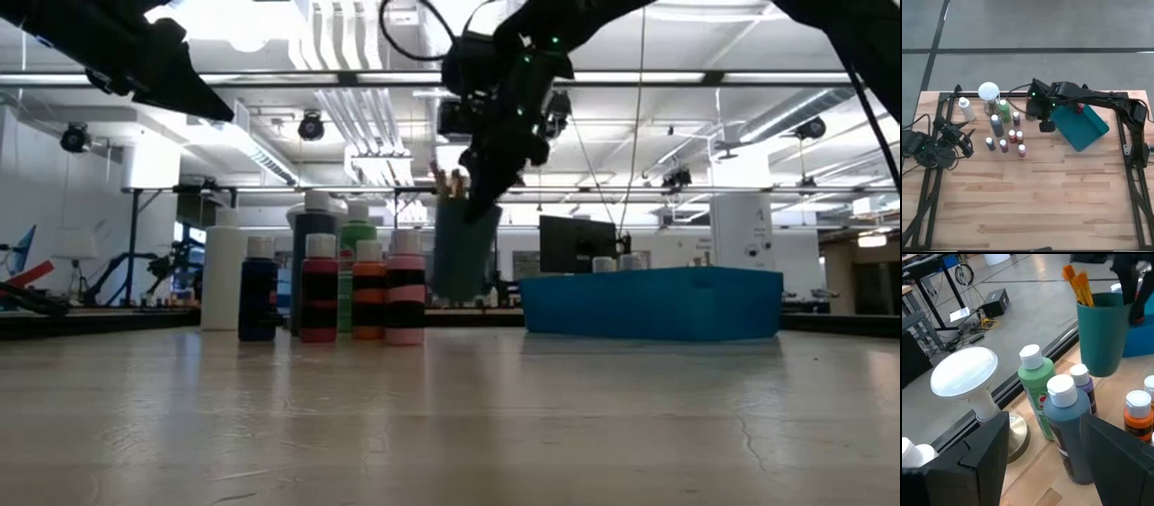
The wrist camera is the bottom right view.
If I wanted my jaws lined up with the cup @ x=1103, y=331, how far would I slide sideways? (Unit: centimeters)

10.4 centimeters right, more or less.

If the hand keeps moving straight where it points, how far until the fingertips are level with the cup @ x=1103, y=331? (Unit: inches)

9.4 inches.

